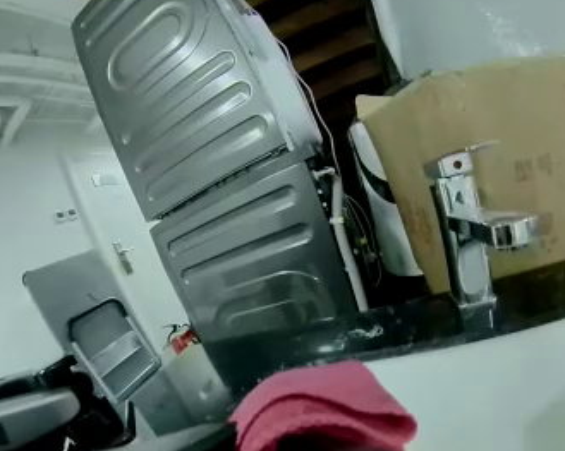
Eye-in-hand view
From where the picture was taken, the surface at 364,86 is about 2.09 m away.
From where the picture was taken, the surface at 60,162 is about 1.94 m away.
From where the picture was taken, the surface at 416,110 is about 0.35 m away.
